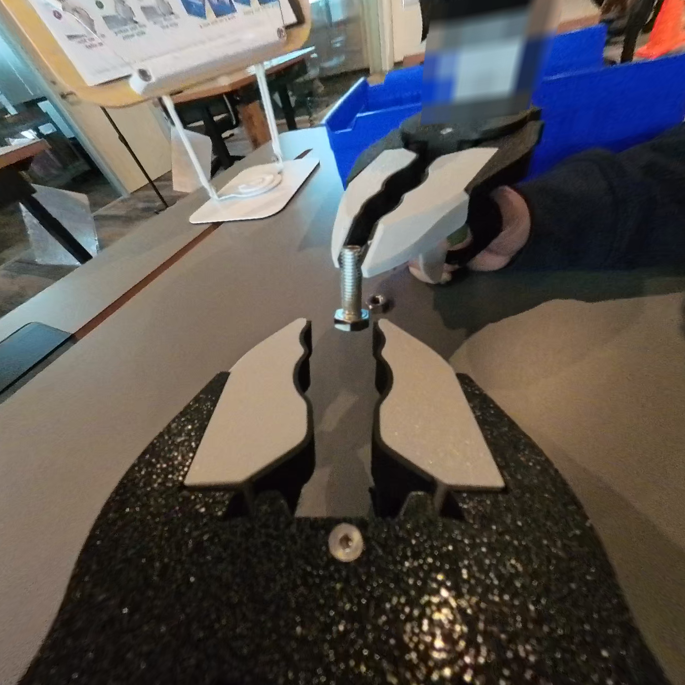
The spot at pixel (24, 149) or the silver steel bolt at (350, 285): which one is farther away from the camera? spot at pixel (24, 149)
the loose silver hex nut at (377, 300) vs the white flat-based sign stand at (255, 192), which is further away white flat-based sign stand
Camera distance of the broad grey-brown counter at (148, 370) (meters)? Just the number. 0.248
